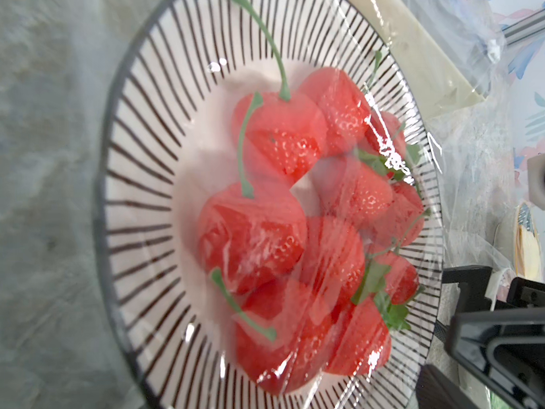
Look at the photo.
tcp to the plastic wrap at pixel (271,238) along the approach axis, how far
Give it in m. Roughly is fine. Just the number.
0.02
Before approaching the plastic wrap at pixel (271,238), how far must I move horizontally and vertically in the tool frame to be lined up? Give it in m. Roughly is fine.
left: 0.01 / up: 0.04
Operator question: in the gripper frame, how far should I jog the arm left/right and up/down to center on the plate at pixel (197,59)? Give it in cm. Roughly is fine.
left: 5 / up: 9
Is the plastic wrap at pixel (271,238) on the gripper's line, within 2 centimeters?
no
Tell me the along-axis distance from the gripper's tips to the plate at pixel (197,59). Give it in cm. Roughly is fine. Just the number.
7
